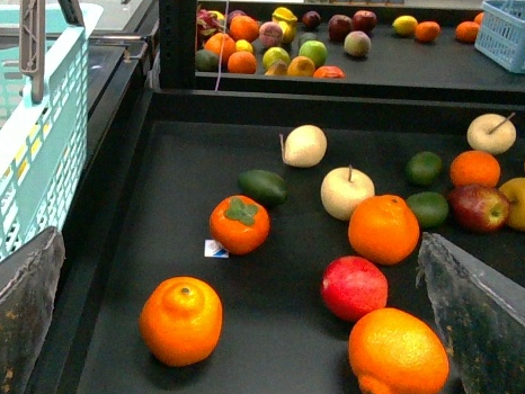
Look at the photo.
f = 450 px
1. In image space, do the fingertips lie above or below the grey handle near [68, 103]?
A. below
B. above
A
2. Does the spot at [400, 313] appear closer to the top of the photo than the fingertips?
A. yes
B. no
B
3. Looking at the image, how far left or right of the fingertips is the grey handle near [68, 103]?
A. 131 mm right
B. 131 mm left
B
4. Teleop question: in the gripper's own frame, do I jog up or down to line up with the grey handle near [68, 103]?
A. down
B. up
A
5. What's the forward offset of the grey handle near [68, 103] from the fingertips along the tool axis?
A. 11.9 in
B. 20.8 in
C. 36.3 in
A
